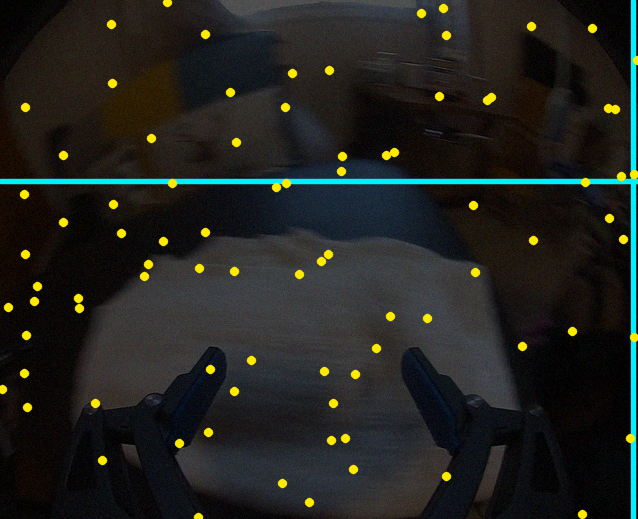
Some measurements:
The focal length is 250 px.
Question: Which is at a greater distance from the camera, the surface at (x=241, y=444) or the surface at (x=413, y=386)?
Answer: surface at (x=241, y=444)

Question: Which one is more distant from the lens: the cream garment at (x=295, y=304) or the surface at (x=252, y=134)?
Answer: surface at (x=252, y=134)

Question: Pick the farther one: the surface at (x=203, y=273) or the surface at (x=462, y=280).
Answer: surface at (x=203, y=273)

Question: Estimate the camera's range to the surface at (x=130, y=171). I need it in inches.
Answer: 27

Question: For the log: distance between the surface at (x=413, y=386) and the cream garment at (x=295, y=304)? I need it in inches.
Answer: 6

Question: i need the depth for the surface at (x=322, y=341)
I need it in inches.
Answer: 8

